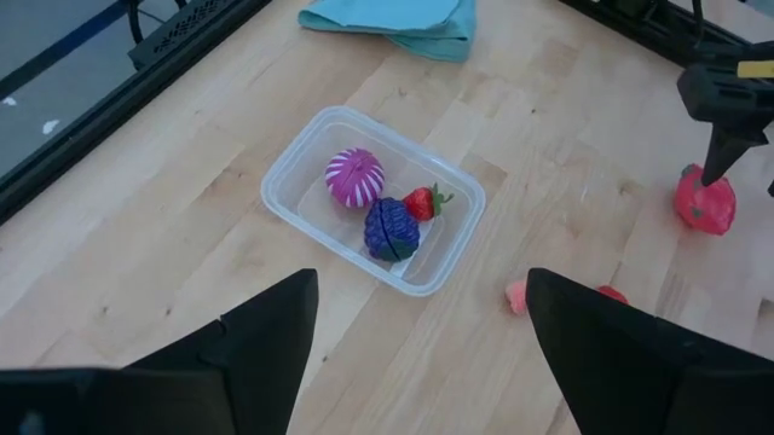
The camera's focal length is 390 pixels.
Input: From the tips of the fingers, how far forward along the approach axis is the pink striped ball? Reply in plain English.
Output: It's 24.8 cm.
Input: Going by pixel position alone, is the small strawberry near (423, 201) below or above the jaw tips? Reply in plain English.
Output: The small strawberry near (423, 201) appears above the jaw tips in the 2D image.
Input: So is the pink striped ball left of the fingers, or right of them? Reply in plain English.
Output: Left, I think.
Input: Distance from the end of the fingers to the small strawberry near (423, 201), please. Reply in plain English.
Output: The small strawberry near (423, 201) is 25.5 cm away.
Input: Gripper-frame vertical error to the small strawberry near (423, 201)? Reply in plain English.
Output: Move the gripper 5.1 cm down.
